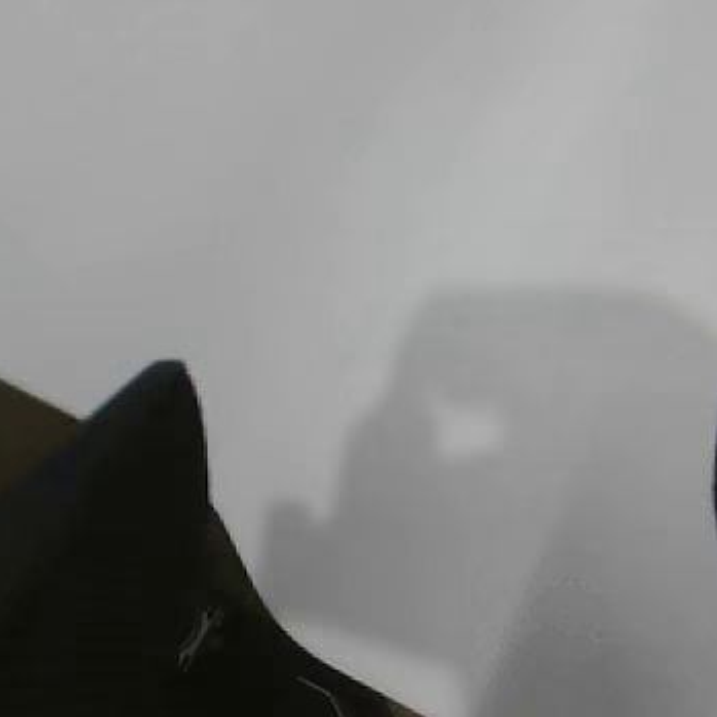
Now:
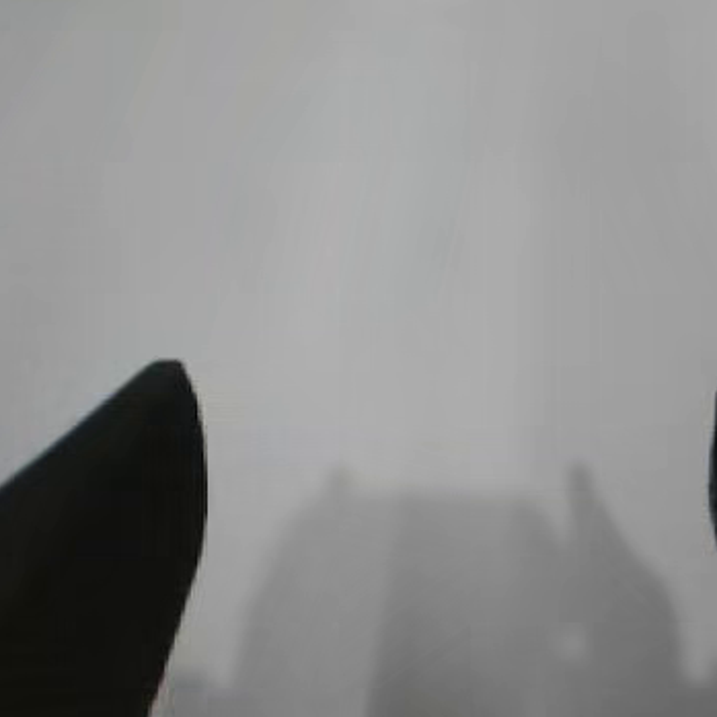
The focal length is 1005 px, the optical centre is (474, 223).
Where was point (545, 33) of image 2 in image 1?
out of view
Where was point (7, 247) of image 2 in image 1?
[304, 5]
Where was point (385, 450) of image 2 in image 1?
[619, 345]
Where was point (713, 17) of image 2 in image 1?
out of view
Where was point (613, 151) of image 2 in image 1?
out of view
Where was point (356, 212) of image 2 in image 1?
[661, 78]
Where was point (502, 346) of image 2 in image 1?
out of view
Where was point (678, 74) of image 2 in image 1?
out of view
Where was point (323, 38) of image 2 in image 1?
out of view
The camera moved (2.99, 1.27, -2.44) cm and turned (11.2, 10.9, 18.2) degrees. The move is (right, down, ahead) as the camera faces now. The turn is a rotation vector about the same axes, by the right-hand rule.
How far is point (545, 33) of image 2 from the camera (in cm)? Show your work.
In image 1: out of view, so can't triangulate
Depth by eye: about 37.2 cm
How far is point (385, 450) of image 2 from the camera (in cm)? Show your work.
In image 1: (619, 345)
Lens distortion: small
Corrected for the turn = (619, 345) rotated by (-11.2, -10.9, -18.2) degrees = (495, 523)
Shift in x = 495 - 385 = 110 px
Pixels from centre = 495 - 474 = 21 px
Depth = (focal length * move right - pixels from centre * move ahead) / shift = (1005 * 2.99 - 21 * (-2.44)) / 110 = (3004.95 - (-51.24)) / 110 = 3056.19 / 110 = 27.8 cm
